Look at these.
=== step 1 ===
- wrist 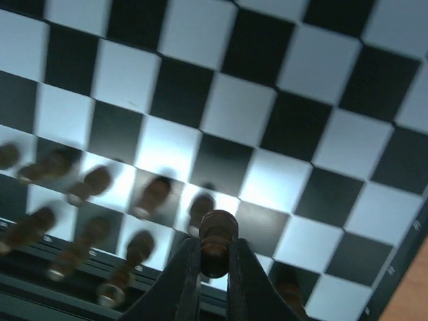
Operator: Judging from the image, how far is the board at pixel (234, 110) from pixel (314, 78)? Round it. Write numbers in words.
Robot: four centimetres
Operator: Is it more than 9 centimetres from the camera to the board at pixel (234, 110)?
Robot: yes
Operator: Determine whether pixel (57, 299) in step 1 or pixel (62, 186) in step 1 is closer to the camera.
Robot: pixel (62, 186) in step 1
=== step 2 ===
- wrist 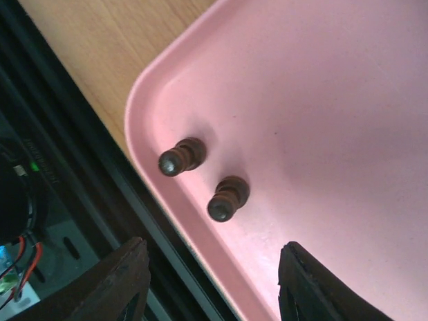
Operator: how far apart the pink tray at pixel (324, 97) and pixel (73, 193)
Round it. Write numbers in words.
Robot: fifteen centimetres
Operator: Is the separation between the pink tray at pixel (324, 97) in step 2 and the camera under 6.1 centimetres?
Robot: no
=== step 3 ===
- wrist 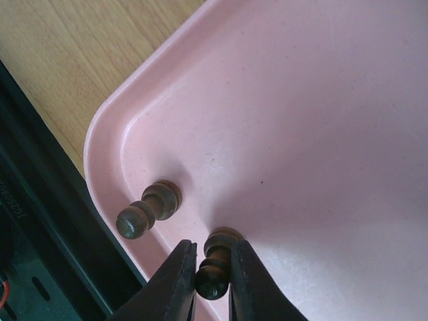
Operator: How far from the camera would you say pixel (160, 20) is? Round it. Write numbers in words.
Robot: ten centimetres
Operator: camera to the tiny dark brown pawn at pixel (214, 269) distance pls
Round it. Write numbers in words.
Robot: eight centimetres
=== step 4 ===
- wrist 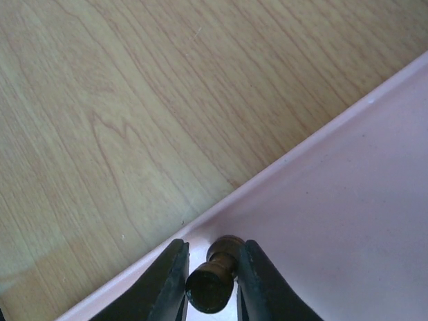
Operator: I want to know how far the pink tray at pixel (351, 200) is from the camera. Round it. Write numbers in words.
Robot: nine centimetres
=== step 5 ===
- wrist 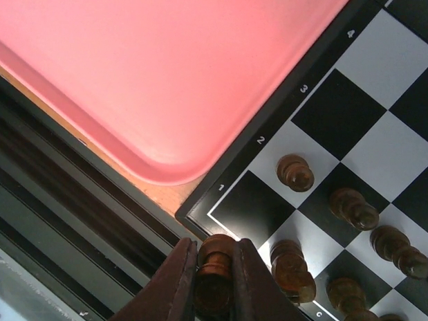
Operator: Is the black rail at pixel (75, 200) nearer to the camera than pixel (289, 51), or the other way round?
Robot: pixel (289, 51)
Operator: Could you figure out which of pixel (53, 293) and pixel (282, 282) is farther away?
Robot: pixel (53, 293)
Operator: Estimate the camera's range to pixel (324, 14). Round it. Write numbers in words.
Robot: thirteen centimetres
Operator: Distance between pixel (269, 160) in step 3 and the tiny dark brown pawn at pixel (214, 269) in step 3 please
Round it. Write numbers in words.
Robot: four centimetres
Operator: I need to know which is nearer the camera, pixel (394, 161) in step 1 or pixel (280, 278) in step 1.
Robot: pixel (394, 161) in step 1
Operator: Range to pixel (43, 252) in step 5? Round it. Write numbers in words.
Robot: eighteen centimetres
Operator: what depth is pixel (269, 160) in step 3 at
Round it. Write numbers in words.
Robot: nine centimetres
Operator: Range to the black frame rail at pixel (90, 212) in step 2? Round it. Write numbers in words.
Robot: seventeen centimetres
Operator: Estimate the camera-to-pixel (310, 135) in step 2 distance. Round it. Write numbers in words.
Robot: eleven centimetres
